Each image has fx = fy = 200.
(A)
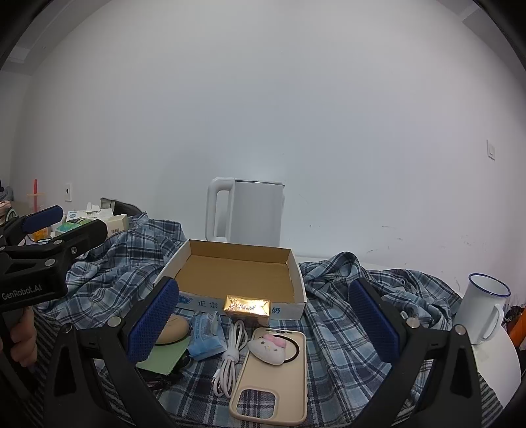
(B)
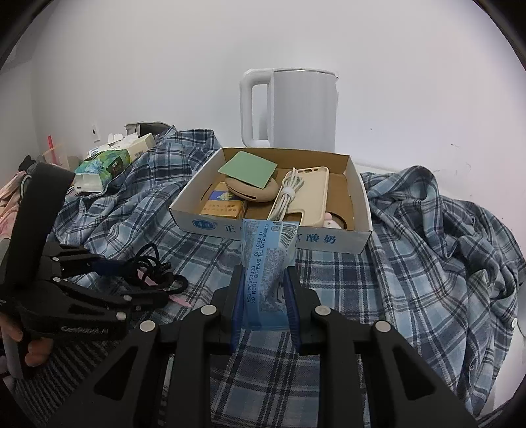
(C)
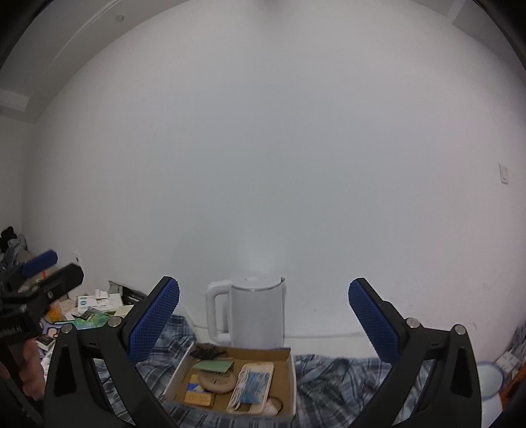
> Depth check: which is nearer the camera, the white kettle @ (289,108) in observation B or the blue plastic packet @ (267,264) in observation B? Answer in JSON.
{"value": "blue plastic packet"}
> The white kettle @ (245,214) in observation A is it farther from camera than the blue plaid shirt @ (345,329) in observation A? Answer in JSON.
{"value": true}
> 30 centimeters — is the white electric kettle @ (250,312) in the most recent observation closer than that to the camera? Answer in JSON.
{"value": false}
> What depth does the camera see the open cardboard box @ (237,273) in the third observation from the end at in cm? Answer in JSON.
{"value_cm": 40.2}
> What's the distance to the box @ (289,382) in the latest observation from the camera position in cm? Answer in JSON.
{"value_cm": 32.1}
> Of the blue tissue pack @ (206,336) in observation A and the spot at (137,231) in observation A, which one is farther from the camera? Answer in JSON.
{"value": "spot at (137,231) in observation A"}
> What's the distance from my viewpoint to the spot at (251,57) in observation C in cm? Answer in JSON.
{"value_cm": 53.5}
